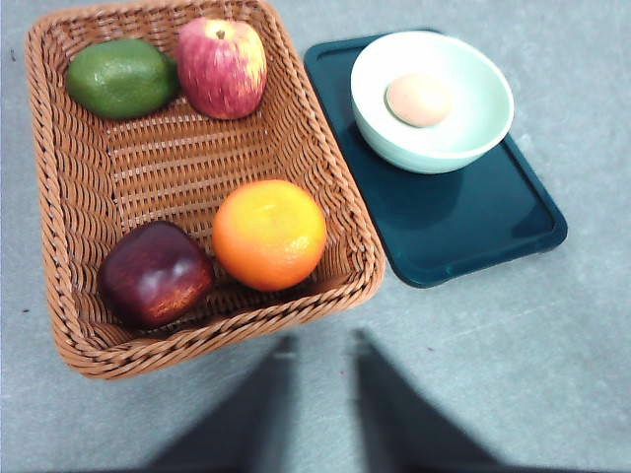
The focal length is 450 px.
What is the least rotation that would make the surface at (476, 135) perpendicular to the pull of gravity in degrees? 59°
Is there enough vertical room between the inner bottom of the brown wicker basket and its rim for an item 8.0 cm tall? no
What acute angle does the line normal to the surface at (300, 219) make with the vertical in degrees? 13°
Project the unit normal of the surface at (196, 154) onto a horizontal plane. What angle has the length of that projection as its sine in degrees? 5°
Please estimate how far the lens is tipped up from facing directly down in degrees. 28°
